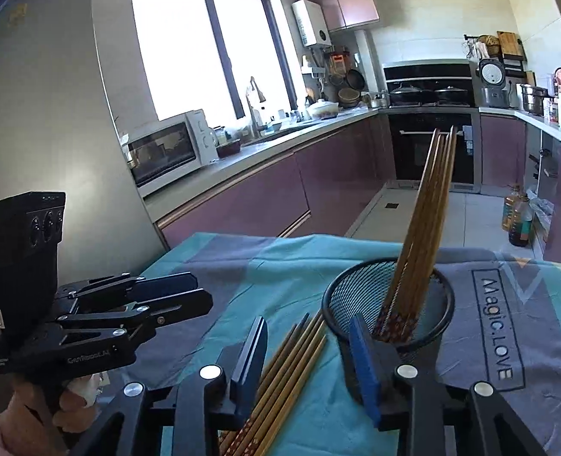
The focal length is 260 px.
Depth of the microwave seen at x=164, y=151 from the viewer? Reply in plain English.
896 mm, roughly.
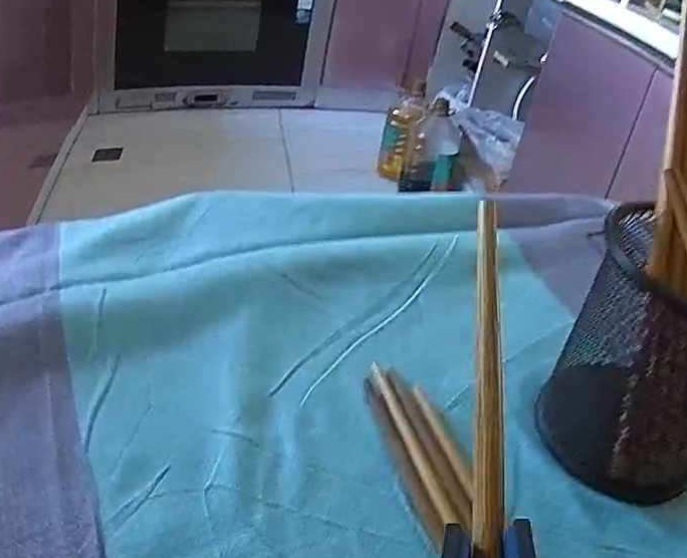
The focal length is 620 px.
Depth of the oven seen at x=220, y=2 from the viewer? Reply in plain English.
2161 mm, roughly.
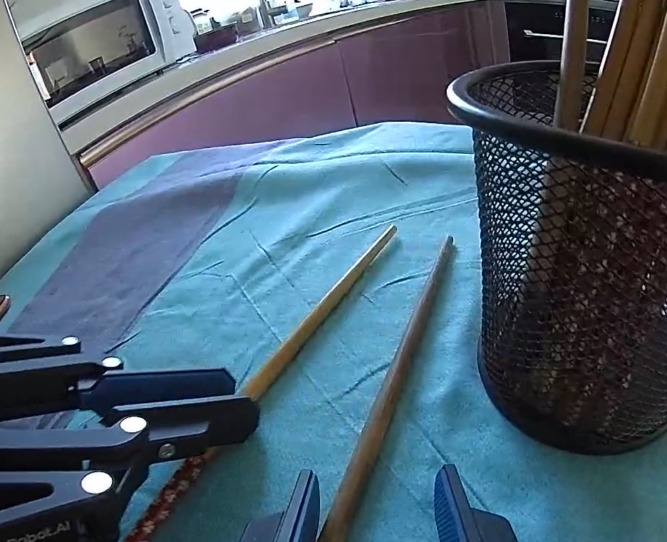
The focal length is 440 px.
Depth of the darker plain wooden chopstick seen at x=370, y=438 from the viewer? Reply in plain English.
133 mm, roughly.
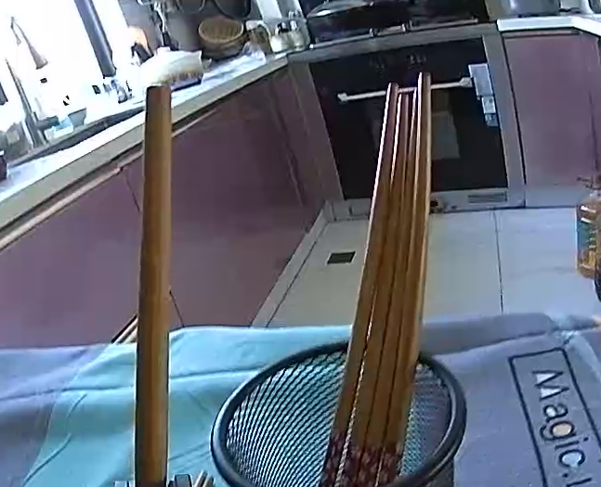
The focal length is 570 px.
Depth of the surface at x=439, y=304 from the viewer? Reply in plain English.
1832 mm, roughly.
